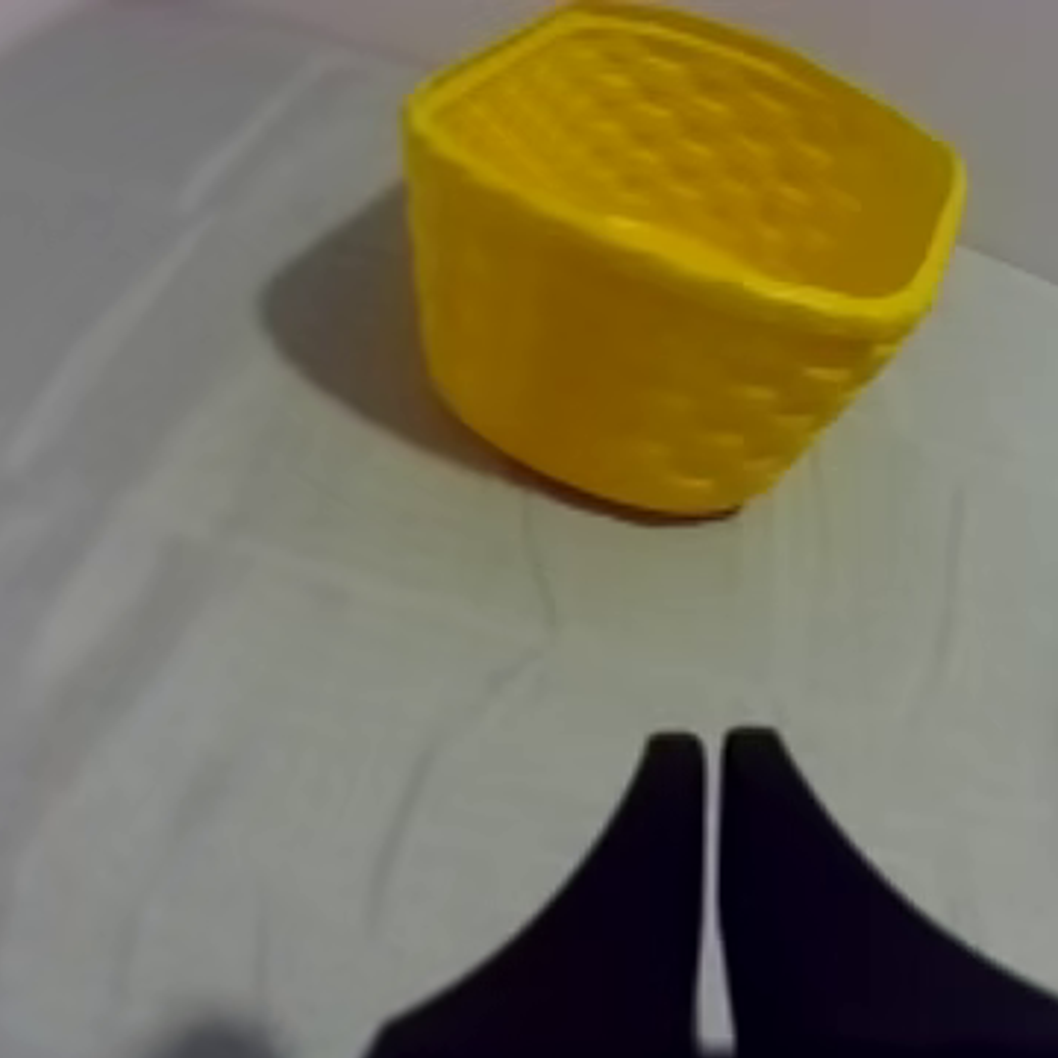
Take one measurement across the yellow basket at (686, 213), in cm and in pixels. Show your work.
Actual size ≈ 16.9 cm
Edges: (407, 132), (878, 367)
Size in the image = sqrt((878 - 407)^2 + (367 - 132)^2) = 526 px
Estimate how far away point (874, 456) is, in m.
0.50
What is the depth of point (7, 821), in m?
0.25
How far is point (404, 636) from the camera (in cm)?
34.2
